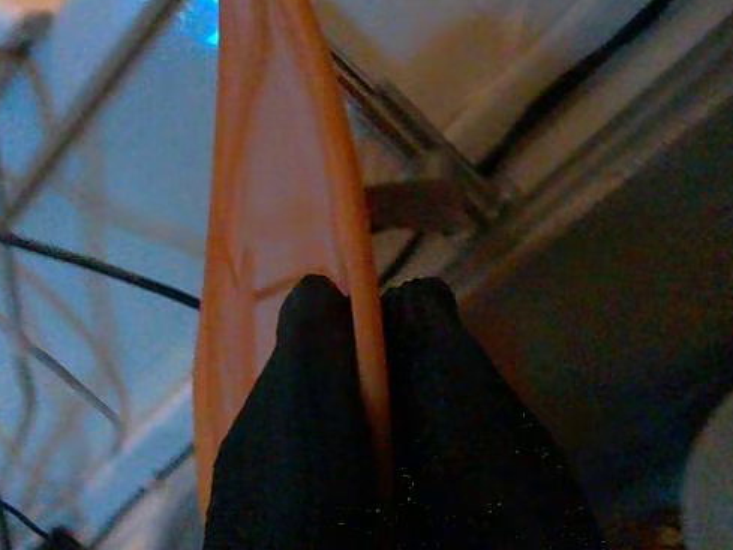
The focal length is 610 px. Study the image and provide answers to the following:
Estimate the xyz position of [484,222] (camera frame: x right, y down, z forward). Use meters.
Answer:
(0.061, -0.028, 0.317)

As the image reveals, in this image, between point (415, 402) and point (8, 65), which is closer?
point (415, 402)

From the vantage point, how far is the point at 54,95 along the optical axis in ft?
1.02

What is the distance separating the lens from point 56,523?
0.45m

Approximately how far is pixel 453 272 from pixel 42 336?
0.916 feet

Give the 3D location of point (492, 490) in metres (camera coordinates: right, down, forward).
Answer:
(0.012, 0.021, 0.060)

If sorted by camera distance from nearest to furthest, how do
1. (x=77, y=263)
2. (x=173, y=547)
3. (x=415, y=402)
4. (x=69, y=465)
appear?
(x=415, y=402)
(x=77, y=263)
(x=173, y=547)
(x=69, y=465)

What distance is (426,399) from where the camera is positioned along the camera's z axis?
0.221ft

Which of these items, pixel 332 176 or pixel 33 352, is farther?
pixel 33 352

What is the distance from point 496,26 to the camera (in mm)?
333

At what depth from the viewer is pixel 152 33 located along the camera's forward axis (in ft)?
1.04

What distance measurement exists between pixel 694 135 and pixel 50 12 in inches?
12.51

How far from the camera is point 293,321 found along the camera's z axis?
0.08 m

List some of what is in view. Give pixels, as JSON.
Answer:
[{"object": "plate", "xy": [273, 219]}]

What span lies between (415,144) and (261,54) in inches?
6.83

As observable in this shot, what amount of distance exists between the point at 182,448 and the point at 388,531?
0.40 metres

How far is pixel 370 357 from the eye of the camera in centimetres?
7.2

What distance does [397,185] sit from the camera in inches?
10.91
